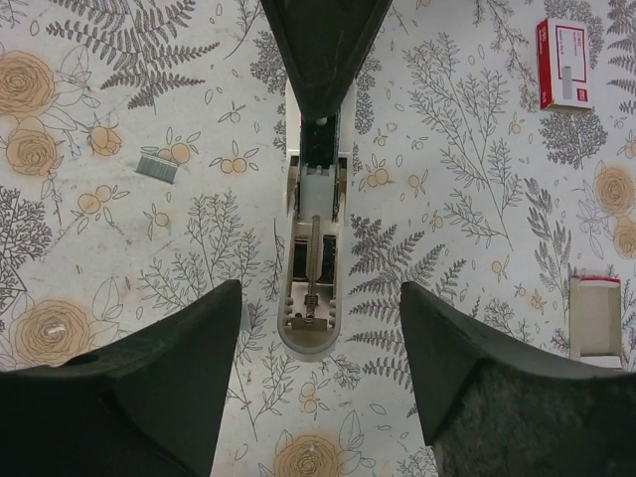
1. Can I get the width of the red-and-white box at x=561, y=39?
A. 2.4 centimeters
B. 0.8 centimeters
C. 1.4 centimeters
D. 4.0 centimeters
D
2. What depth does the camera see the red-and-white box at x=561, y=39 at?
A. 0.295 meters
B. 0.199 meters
A
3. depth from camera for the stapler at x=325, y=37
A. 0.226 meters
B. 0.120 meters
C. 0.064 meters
B
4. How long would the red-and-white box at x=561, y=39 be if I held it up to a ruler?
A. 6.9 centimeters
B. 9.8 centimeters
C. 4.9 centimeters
A
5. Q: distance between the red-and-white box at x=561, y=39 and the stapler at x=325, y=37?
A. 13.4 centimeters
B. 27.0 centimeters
B
